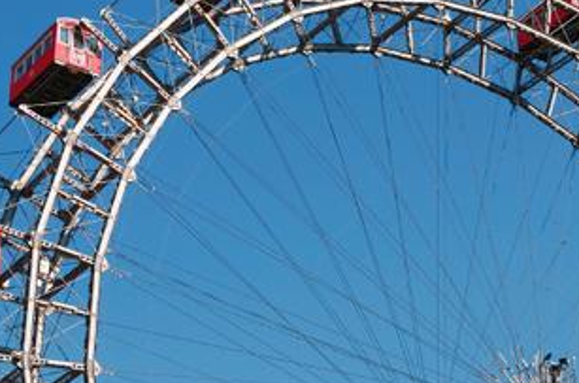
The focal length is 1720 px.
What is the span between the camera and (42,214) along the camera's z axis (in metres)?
39.1

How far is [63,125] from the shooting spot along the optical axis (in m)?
40.7

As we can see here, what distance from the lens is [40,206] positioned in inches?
1563

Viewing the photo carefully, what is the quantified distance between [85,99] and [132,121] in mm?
1224

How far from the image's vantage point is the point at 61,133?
40500mm

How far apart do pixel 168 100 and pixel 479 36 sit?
394 inches

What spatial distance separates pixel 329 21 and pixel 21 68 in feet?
25.3

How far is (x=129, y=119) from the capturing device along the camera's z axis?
135 ft

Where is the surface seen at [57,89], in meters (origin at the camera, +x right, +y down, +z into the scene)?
(-5.54, -2.43, 41.67)

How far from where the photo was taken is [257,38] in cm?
4230

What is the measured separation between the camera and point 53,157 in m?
40.4

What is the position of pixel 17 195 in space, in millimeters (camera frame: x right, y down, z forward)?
(-6281, 97, 40224)

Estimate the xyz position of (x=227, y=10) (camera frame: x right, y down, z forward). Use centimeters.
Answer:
(-151, -442, 4247)

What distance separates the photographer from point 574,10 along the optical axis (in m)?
48.3

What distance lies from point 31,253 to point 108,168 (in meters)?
3.08

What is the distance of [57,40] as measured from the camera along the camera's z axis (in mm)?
41190
